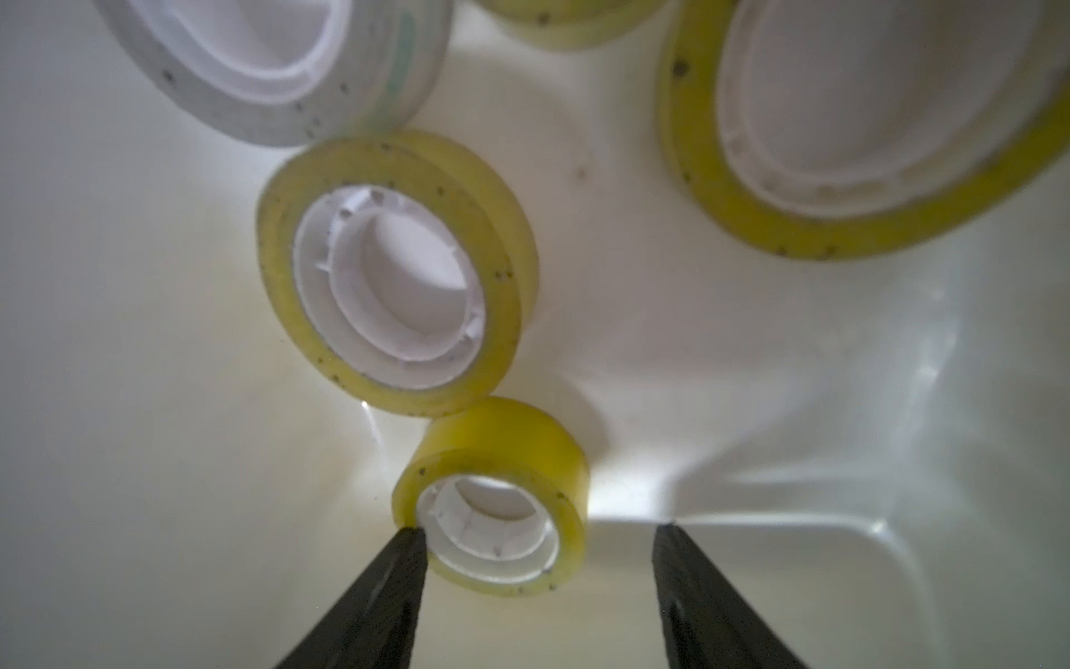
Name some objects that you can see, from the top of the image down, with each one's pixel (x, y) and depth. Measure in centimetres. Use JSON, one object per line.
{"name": "clear tape roll", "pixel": [268, 72], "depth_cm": 5.6}
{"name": "yellow tape roll", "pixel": [402, 266], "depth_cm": 7.9}

